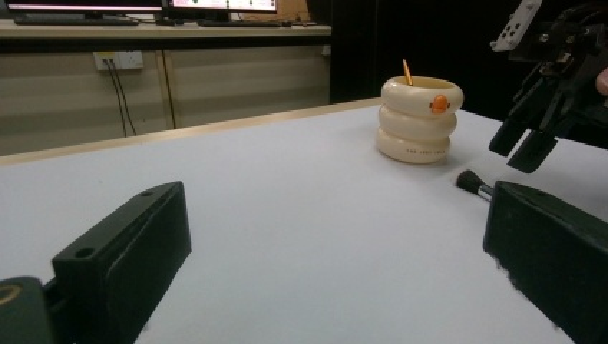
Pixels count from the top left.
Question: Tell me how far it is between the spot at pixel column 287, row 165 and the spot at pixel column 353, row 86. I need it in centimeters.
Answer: Around 126.0cm, point to point.

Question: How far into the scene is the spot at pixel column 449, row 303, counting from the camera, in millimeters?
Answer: Somewhere near 218mm.

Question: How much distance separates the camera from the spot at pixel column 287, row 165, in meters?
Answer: Estimated at 0.397m.

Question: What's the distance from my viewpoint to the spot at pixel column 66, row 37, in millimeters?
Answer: Roughly 876mm.

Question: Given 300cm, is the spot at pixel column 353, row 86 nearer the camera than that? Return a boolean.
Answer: true

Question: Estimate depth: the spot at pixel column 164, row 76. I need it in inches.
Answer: 55.6in, roughly.

